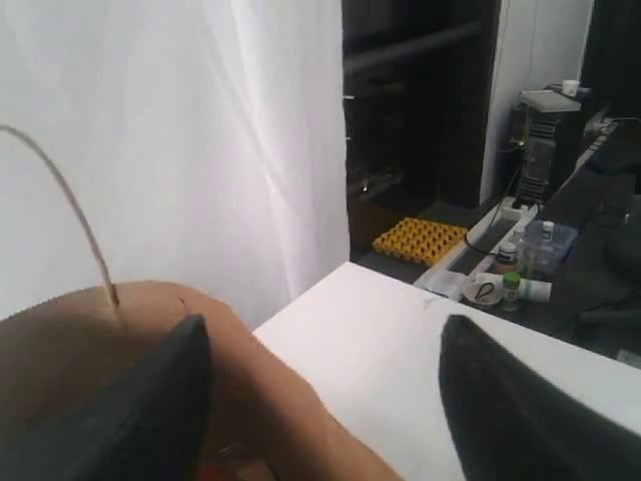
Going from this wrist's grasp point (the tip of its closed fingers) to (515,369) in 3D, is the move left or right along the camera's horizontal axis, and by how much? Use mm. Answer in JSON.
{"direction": "right", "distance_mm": 34}

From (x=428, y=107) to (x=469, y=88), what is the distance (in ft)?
0.702

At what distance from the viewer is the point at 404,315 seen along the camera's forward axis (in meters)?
0.685

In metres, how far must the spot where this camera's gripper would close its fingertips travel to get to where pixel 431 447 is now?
0.431

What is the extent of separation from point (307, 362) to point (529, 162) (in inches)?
75.87

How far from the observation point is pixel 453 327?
4.23 inches

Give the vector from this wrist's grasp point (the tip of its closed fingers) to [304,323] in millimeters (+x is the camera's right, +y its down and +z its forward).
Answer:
(-21, 115, 573)

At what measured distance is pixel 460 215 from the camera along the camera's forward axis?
2.175 metres

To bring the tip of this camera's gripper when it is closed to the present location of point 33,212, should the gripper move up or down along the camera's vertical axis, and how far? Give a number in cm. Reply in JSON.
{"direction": "up", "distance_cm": 3.7}

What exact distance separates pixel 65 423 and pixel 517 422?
68 millimetres

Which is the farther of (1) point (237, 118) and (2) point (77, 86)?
(1) point (237, 118)

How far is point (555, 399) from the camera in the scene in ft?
0.262

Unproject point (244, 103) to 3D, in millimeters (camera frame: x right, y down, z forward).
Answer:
(-93, -146, 627)

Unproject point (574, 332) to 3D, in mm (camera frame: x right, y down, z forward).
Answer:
(745, 331, 1451)

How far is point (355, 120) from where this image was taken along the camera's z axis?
2.260m

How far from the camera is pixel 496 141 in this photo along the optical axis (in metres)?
2.188

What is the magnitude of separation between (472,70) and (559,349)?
168.2cm

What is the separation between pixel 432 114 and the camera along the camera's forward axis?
2.250 m

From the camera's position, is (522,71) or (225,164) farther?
(522,71)

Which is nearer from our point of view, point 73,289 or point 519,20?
point 73,289

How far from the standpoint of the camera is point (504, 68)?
206.9cm

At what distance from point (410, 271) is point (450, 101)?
82.6 cm

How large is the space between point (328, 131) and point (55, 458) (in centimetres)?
72.0

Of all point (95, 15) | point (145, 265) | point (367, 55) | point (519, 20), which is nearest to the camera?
point (95, 15)

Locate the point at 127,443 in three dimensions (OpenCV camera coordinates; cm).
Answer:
(-2.8, 3.2, 7.2)

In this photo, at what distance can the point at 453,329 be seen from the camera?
107 mm

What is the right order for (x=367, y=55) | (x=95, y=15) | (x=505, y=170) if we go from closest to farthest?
(x=95, y=15) → (x=367, y=55) → (x=505, y=170)
